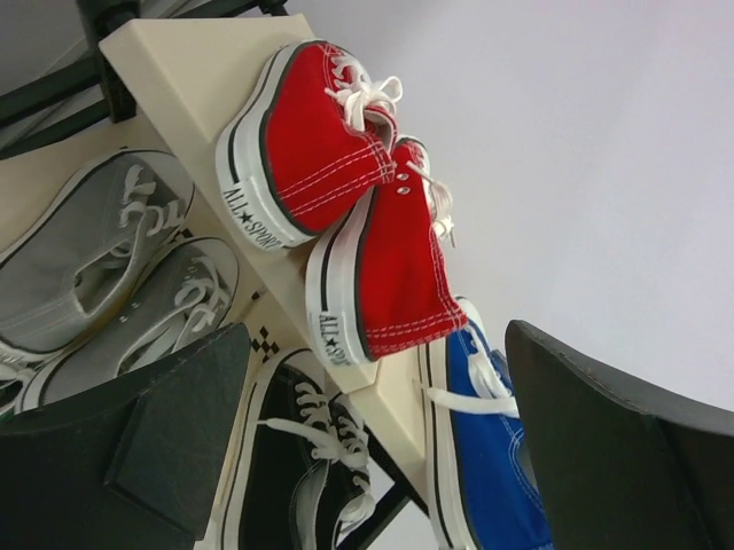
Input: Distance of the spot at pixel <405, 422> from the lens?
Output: 30.0 cm.
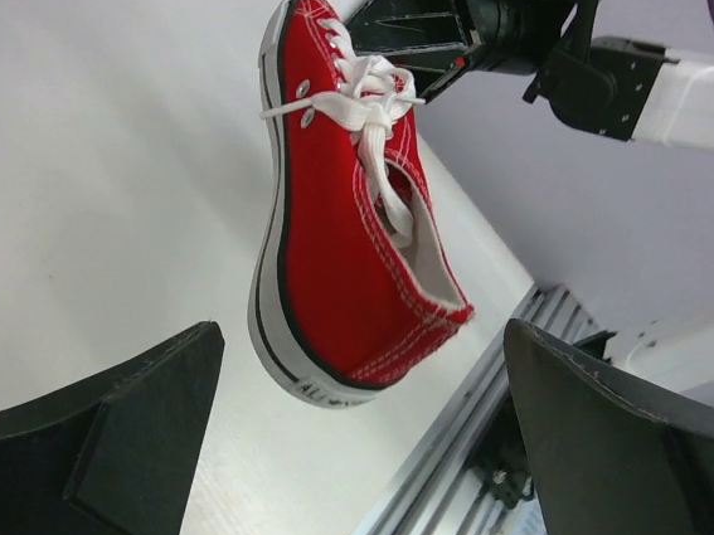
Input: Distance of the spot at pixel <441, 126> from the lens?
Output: 80.3 cm.
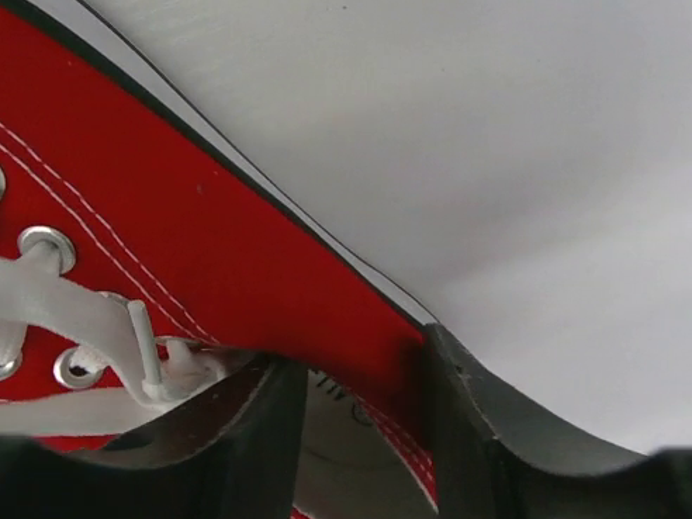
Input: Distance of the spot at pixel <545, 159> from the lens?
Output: 16.5 cm.
